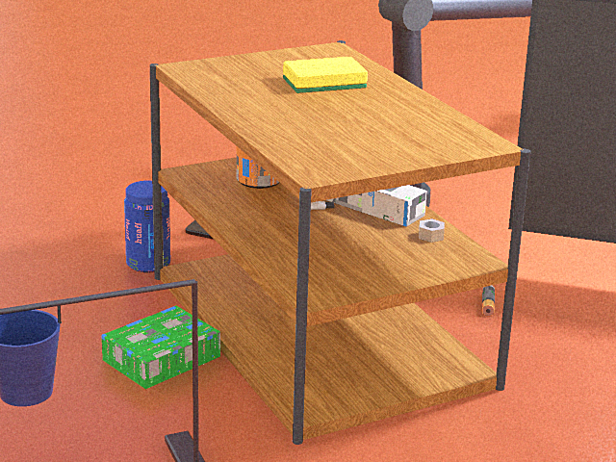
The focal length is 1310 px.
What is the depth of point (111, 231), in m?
2.104
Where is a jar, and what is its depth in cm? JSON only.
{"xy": [143, 226], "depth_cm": 193.8}
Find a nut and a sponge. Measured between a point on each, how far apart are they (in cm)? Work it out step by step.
Nut: at (431, 230), depth: about 168.9 cm
Sponge: at (324, 74), depth: about 173.1 cm
Gap in the image plane: about 24.8 cm
Depth gap = 173.1 - 168.9 = 4.2 cm
Total distance = sqrt(gap in the image plane^2 + depth gap^2) = sqrt(24.8^2 + 4.2^2) = 25.2 cm
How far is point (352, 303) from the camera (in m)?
1.540
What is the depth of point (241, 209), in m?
1.773
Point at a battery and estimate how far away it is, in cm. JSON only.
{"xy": [488, 300], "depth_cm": 189.0}
